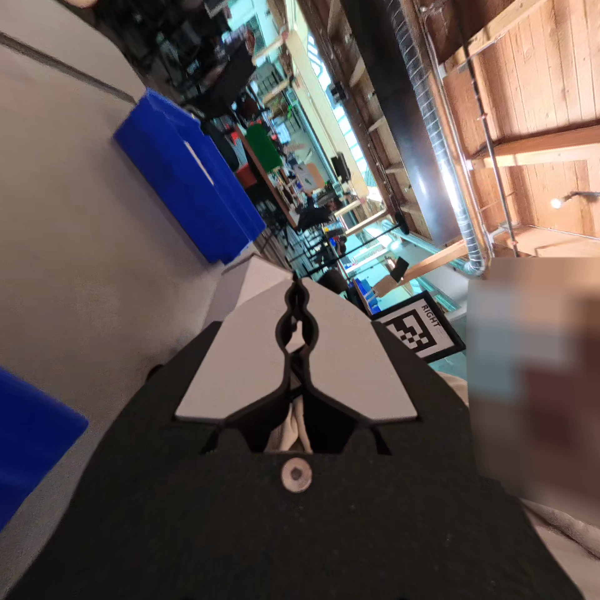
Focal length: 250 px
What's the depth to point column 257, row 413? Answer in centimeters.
Roughly 7 cm.
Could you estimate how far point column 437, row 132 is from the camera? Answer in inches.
Roughly 127 in.
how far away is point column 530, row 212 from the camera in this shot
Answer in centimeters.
Roughly 341 cm.
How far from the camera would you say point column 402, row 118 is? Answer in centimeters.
Roughly 357 cm.
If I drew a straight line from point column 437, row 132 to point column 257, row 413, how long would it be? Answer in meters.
Roughly 4.22 m.
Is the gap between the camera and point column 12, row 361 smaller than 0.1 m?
No.
